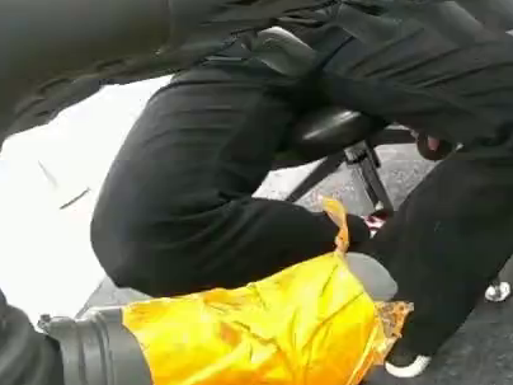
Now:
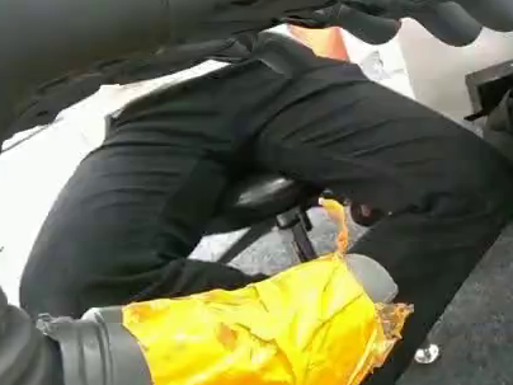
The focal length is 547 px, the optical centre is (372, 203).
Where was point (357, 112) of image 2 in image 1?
[422, 41]
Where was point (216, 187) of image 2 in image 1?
[281, 122]
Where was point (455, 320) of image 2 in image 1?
out of view
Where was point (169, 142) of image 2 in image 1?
[236, 75]
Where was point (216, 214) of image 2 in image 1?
[282, 149]
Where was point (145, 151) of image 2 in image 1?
[207, 89]
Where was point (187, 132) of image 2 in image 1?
[253, 64]
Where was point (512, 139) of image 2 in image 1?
out of view
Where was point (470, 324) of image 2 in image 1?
out of view
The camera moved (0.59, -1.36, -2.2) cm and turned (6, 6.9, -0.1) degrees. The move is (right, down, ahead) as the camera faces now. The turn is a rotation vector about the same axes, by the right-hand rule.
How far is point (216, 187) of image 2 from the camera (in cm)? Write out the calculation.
In image 1: (281, 122)
Lens distortion: small
Corrected for the turn = (281, 122) rotated by (-6, -6.9, 0.1) degrees = (213, 178)
Parallax in y = 178 - 187 = -9 px, too small to triangulate
Depth: about 77.0 cm
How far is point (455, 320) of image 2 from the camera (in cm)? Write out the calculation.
In image 1: out of view, so can't triangulate
Depth: about 105.6 cm
